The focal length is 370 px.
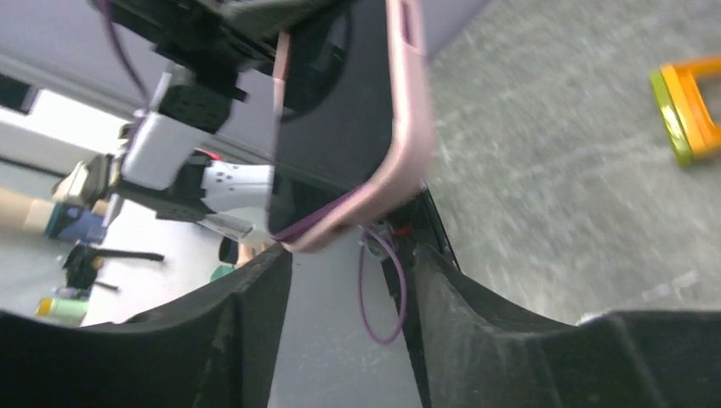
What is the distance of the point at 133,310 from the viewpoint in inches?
89.27

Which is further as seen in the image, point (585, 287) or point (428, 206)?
point (428, 206)

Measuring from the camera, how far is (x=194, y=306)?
81 millimetres

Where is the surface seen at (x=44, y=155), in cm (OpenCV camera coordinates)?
(-237.7, -34.8, 268.7)

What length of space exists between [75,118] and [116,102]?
2.77 metres

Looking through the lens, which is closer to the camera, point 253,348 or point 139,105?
point 253,348

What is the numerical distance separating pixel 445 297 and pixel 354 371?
0.55 metres

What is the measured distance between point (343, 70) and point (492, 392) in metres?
0.10

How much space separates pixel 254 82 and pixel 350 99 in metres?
0.66

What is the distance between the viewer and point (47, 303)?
2.10m

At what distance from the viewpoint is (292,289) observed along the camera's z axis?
0.79 metres

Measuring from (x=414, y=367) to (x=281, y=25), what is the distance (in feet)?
1.52

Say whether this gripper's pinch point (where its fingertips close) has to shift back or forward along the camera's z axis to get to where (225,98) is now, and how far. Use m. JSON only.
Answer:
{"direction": "forward", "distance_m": 0.161}

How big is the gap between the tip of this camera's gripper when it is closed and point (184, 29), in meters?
0.22

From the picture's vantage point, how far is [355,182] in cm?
9.5

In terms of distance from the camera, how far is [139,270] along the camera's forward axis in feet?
7.93

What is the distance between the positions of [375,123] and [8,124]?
135.67 inches

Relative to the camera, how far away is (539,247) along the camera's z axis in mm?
432

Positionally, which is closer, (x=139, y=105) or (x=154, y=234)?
(x=139, y=105)

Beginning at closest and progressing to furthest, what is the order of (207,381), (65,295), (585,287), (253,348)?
(207,381), (253,348), (585,287), (65,295)

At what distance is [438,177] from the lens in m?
0.58

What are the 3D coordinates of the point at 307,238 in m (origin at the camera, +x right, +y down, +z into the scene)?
(-0.018, 0.011, 0.111)

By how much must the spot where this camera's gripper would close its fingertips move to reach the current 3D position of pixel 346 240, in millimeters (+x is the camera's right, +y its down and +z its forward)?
(-34, 55, 554)

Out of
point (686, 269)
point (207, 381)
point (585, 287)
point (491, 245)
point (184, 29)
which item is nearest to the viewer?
point (207, 381)

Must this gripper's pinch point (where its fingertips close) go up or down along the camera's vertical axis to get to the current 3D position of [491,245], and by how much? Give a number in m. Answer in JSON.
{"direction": "down", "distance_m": 0.037}

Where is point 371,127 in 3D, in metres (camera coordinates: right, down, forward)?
(0.001, -0.020, 0.098)

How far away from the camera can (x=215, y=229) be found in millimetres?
869
